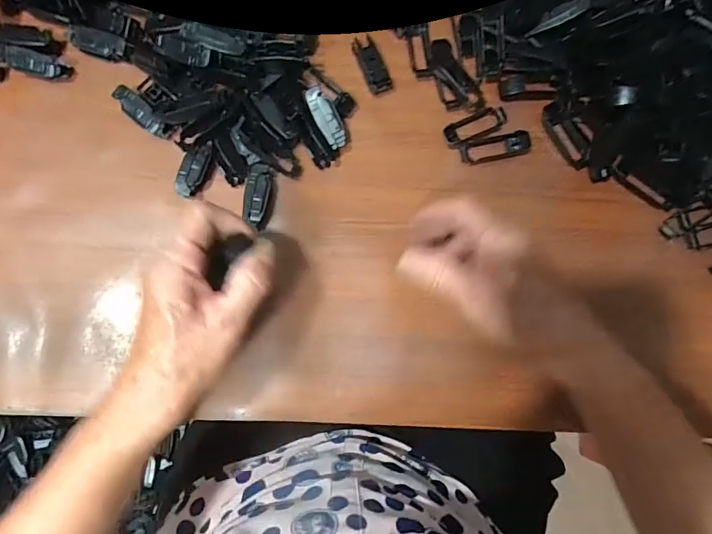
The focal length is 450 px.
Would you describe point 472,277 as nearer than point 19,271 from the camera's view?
Yes

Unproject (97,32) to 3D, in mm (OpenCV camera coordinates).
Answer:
(-202, -183, 340)

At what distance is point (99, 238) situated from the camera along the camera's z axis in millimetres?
345

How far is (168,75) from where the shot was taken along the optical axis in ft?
1.090

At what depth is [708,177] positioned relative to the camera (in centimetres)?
36.7

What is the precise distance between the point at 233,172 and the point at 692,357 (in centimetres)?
39.4

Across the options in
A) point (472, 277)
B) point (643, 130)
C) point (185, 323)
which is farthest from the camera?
point (643, 130)

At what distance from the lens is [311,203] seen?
35.4 cm

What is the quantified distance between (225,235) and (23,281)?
0.600 feet

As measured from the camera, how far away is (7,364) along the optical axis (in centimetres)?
31.9

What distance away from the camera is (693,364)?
1.233ft

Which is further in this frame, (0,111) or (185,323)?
(0,111)

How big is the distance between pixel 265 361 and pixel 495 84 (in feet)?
0.969

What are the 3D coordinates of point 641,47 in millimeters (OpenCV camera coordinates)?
(213, -165, 346)

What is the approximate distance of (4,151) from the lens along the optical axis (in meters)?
0.332

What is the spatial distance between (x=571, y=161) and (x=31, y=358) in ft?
1.458

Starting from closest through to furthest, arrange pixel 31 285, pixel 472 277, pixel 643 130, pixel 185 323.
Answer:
pixel 185 323
pixel 472 277
pixel 31 285
pixel 643 130

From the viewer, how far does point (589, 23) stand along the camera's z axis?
1.173ft

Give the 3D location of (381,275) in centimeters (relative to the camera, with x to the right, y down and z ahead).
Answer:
(1.9, 0.6, 33.5)

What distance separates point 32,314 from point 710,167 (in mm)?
529

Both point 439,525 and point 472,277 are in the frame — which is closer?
point 472,277

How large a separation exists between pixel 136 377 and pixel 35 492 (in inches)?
3.18

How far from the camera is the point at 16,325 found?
318 millimetres
